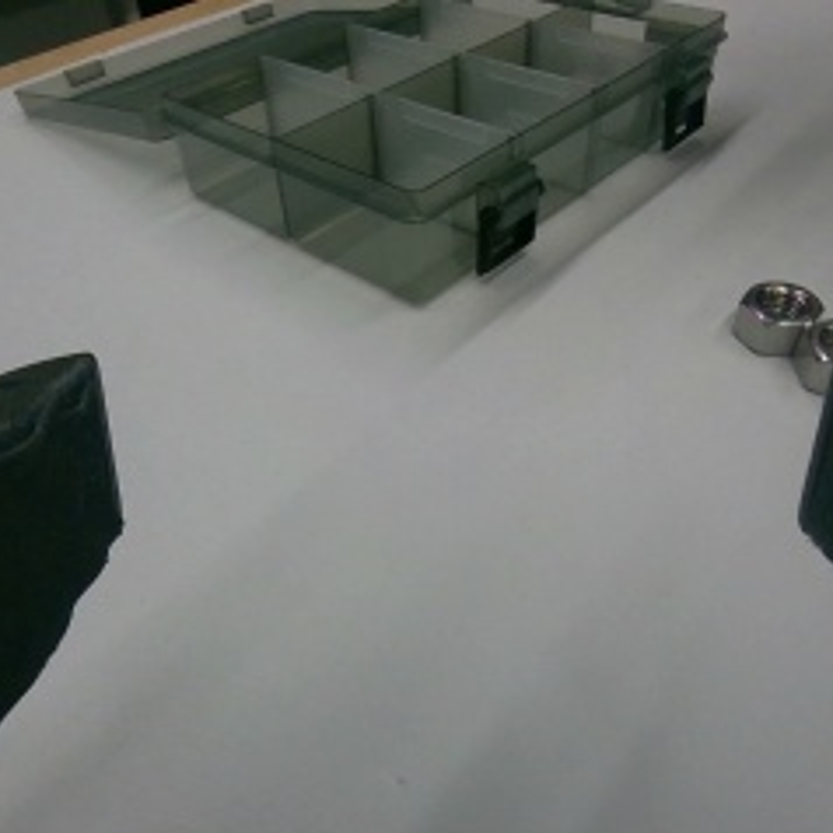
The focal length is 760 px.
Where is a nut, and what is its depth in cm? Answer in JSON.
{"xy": [778, 309], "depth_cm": 22.3}
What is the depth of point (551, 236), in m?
0.276
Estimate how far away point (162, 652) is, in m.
0.162
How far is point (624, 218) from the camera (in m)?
0.284
